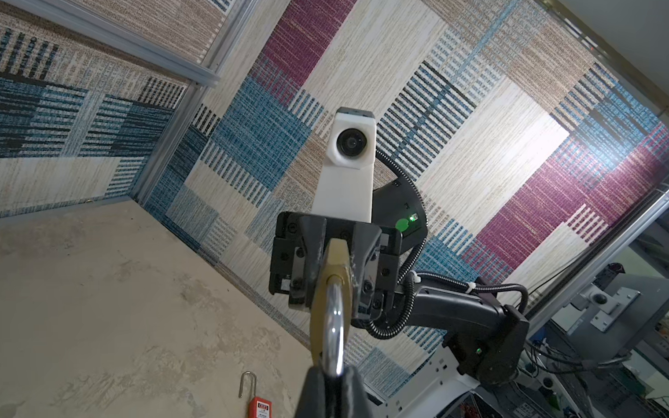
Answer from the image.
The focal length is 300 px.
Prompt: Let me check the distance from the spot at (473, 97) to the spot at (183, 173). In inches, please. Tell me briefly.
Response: The actual distance between the spot at (473, 97) and the spot at (183, 173) is close to 30.4in.

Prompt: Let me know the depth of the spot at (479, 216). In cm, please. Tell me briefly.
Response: The range from the camera to the spot at (479, 216) is 73.4cm.

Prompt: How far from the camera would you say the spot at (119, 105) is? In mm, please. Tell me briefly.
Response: The camera sees the spot at (119, 105) at a depth of 627mm.

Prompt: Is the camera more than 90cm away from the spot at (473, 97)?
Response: No.

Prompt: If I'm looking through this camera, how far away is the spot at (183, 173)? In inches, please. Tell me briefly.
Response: The distance between the lens and the spot at (183, 173) is 32.9in.

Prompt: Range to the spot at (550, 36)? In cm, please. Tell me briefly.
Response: The distance from the camera to the spot at (550, 36) is 64.3cm.

